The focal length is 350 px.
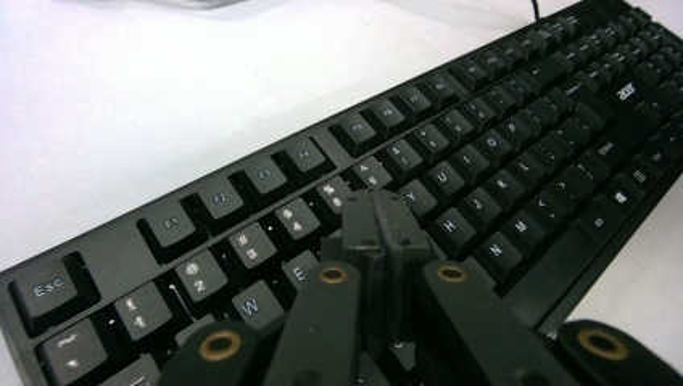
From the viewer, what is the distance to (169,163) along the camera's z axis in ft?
0.51

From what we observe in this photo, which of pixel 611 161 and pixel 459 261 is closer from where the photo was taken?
pixel 459 261

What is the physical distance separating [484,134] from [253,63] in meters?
0.13

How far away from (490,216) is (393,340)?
0.09 metres

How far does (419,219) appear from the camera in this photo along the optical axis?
0.14m

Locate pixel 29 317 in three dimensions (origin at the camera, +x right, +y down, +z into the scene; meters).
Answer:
(-0.089, 0.036, 0.099)

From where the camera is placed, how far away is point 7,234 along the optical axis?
128 millimetres

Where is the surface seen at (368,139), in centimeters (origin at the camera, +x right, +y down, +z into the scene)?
(1.2, -2.4, 15.3)

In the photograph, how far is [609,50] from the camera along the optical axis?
0.788ft

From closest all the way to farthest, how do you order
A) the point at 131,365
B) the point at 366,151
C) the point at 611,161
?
1. the point at 131,365
2. the point at 366,151
3. the point at 611,161

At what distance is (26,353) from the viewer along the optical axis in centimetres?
9.8

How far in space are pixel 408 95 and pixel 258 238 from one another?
0.334ft

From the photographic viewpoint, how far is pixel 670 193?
0.21 metres

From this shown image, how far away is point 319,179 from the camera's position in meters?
0.14

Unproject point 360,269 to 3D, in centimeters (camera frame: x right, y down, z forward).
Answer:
(0.4, 1.7, 7.6)

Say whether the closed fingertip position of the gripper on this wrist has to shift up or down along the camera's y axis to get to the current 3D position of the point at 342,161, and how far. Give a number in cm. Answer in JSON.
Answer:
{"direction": "up", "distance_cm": 2.1}

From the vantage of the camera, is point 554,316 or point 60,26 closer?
point 554,316

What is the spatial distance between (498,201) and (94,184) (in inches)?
6.78

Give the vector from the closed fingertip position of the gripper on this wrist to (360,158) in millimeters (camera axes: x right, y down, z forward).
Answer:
(-2, -22, 38)

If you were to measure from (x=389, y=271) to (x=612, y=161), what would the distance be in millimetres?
171

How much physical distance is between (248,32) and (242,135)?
0.261 ft

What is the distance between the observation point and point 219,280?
0.11m

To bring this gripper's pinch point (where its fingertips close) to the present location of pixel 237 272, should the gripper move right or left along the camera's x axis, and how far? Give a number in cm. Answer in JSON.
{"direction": "left", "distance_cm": 4.5}

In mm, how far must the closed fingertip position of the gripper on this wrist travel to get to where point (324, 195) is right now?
28

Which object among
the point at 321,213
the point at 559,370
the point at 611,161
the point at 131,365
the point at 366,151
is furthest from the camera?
the point at 611,161

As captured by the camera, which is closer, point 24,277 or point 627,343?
point 627,343

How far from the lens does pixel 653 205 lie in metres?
0.18
